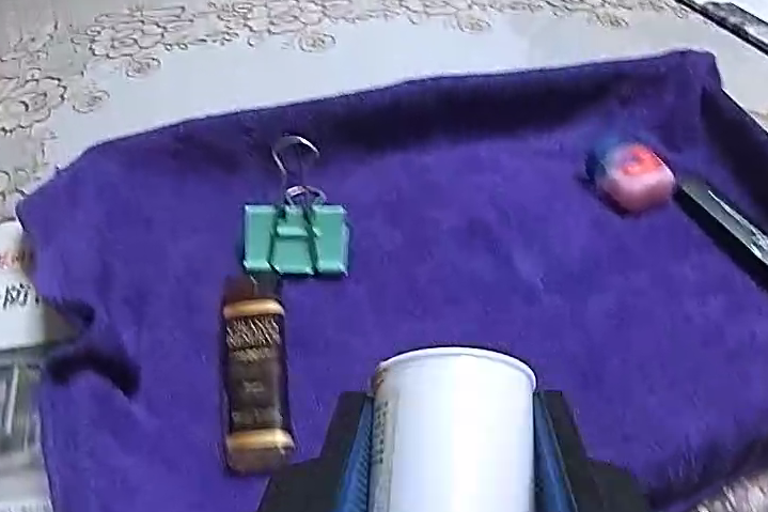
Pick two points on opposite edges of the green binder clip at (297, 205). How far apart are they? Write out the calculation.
Physical size ≈ 3.8 cm
Endpoints: (248, 205), (340, 205)
Size in pixels = 340 - 248 = 92 px
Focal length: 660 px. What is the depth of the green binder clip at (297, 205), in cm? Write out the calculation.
Distance = focal length × physical size / size in pixels = 660 × 3.8 / 92 = 27.3 cm
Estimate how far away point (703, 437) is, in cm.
18.9
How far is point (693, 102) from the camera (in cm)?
35.0
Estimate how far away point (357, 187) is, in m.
0.306
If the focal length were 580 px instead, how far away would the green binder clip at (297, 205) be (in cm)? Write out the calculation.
Distance = focal length × physical size / size in pixels = 580 × 3.8 / 92 = 24.0 cm
